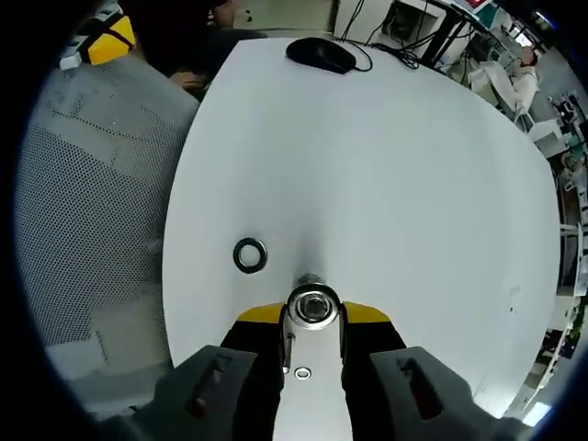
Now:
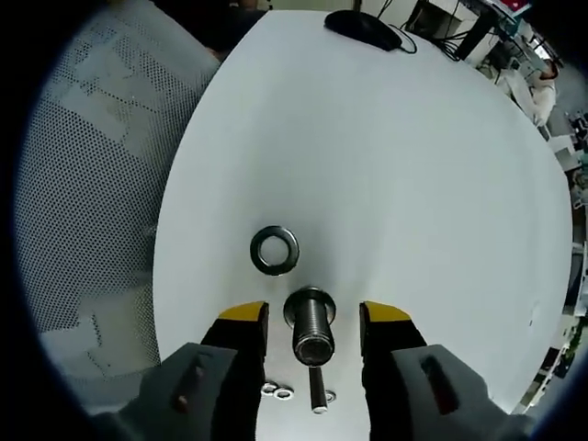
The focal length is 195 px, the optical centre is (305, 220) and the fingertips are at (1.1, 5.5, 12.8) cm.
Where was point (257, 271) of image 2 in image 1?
[240, 271]
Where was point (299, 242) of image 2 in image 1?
[268, 249]
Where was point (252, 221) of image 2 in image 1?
[238, 233]
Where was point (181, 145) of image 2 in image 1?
[177, 172]
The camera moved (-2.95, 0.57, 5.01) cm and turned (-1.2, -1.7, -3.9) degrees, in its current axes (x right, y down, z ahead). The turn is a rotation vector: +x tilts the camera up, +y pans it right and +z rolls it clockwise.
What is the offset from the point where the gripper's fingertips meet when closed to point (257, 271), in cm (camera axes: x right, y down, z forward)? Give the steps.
Same point in image 1: (240, 271)
Lens distortion: too large to triangulate
Depth ≈ 14.1 cm
Right of the camera ≈ -3.6 cm
Down from the camera ≈ 3.9 cm
From the fingertips = (right, down, depth) − fingertips = (-3.6, 3.9, 14.1) − (1.1, 5.5, 12.8) = (-4.7, -1.6, 1.3) cm
Is that point where the fingertips would close? maybe
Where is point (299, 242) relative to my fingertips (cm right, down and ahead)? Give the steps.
Same point in image 1: (268, 249)
Lens distortion: small
With the camera's turn undone = (268, 249) rotated by (1.2, 1.7, 3.9) degrees = (272, 242)
Shift in x = 272 − 299 = -27 px
Pixels from centre = 272 − 305 = -33 px
Depth = (focal length × move right − pixels from centre × move ahead) ÷ shift = (195 × (-2.95) − (-33) × 5.01) ÷ (-27) = (-575.25 − (-165.33)) ÷ (-27) = -409.92 ÷ (-27) = 15.2 cm
Right of the camera = (x − centre x) × depth ÷ focal length = (299 − 305) × 15.2 ÷ 195 = -0.5 cm
Down from the camera = (y − centre y) × depth ÷ focal length = (242 − 220) × 15.2 ÷ 195 = 1.7 cm
From the fingertips = (right, down, depth) − fingertips = (-0.5, 1.7, 15.2) − (1.1, 5.5, 12.8) = (-1.6, -3.8, 2.4) cm
Is that point where the fingertips would close? no
